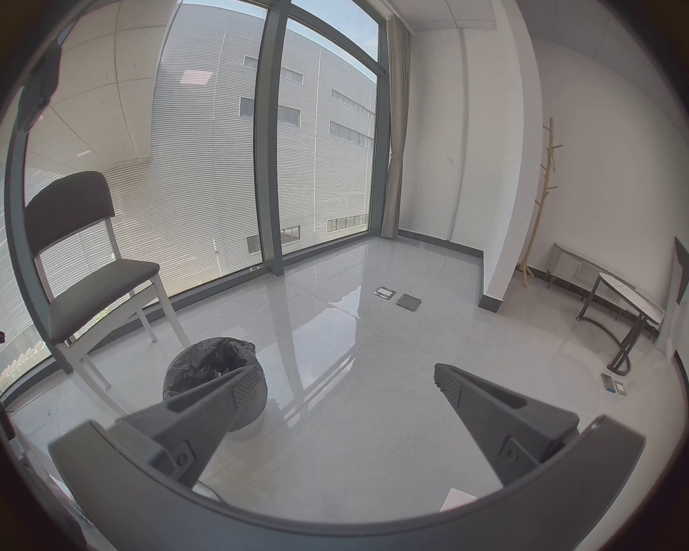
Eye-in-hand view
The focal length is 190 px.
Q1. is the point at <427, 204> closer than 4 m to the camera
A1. Yes.

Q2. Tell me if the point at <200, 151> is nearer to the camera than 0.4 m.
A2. No.

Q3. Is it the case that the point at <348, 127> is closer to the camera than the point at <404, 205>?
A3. Yes.

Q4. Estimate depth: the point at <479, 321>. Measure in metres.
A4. 0.91 m.

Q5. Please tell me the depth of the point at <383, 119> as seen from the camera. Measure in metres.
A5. 1.74 m.

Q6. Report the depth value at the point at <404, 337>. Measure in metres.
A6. 0.82 m.

